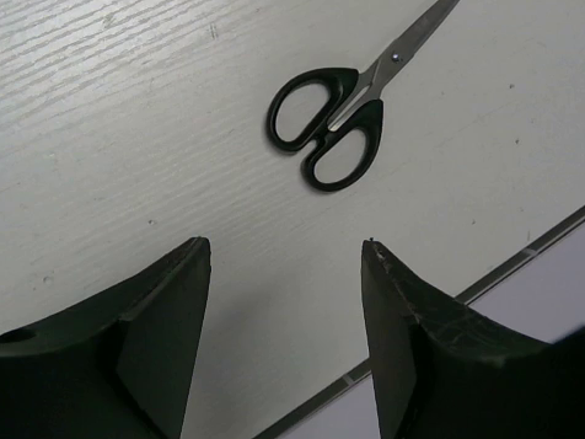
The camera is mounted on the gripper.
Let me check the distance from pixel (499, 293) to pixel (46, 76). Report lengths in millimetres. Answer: 287
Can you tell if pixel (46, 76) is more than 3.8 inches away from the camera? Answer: Yes
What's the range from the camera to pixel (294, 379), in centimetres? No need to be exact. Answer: 28
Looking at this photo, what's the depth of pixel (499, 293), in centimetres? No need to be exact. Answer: 31
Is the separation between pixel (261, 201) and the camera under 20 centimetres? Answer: No
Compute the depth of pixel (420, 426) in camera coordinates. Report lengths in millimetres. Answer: 72
